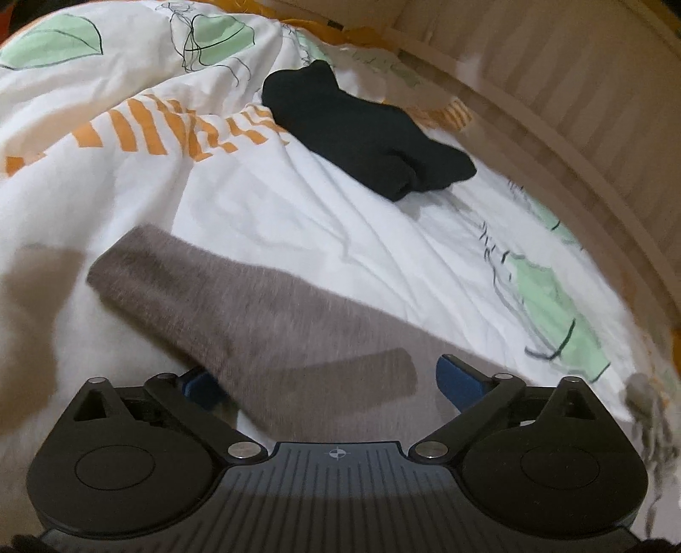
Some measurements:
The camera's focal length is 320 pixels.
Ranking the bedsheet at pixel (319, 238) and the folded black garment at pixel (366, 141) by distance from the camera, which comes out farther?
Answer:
The folded black garment is the farther one.
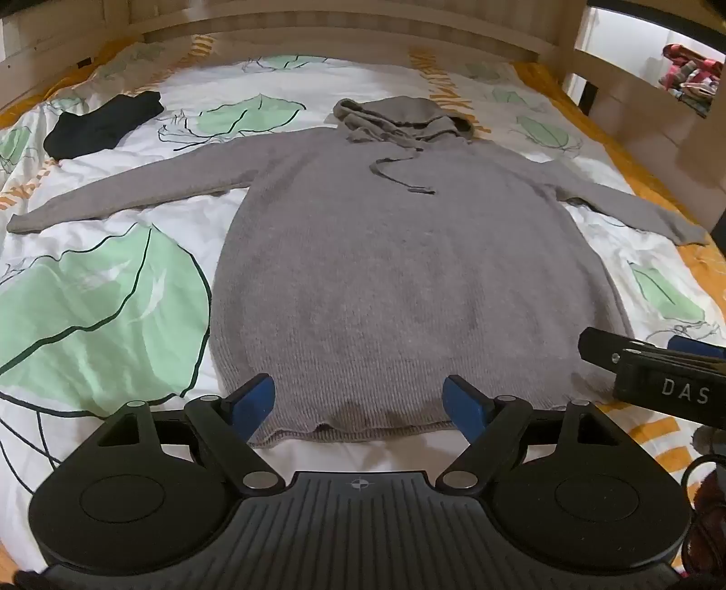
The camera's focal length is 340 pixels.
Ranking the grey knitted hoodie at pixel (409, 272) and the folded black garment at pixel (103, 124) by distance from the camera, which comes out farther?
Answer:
The folded black garment is the farther one.
